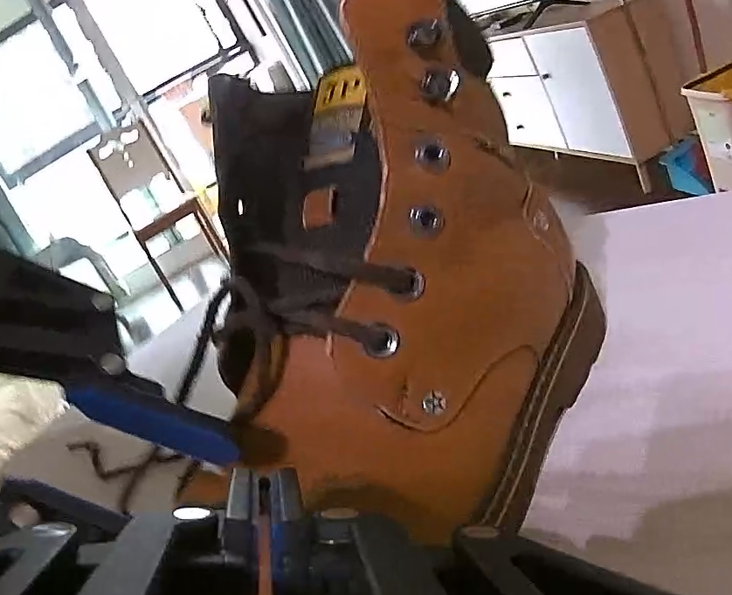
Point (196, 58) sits 4.9 m from the camera.
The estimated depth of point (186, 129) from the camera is 5.0 m.
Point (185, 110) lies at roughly 5.0 m from the camera.
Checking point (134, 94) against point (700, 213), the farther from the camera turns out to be point (134, 94).
